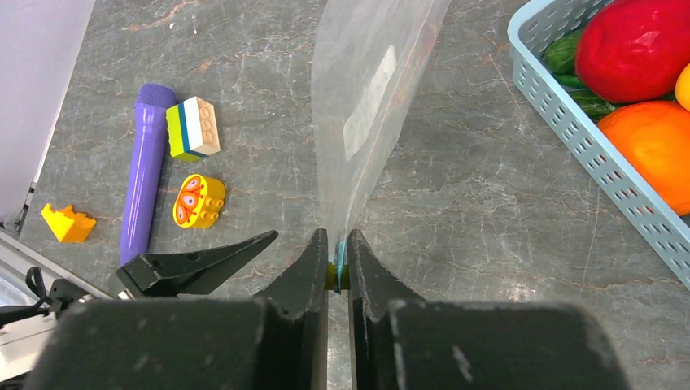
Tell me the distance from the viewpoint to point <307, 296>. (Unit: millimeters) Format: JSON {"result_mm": 78}
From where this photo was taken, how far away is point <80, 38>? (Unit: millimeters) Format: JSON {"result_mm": 566}
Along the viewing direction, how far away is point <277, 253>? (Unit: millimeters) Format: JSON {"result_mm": 392}
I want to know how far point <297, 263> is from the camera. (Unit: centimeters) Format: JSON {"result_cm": 10.2}
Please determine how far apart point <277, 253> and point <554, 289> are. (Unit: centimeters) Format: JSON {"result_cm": 27.1}
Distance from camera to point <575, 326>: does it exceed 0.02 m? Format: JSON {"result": true}
